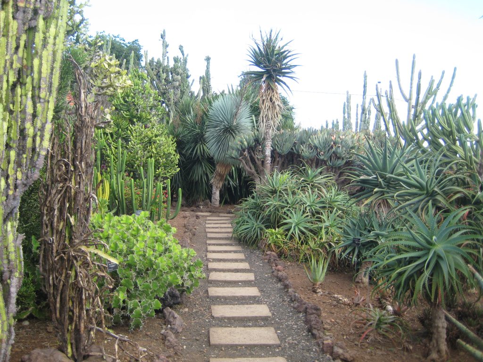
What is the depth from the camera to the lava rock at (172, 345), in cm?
389.5
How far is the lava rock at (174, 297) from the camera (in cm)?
477.7
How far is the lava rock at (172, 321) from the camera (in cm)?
438.3
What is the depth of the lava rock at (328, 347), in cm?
389.8
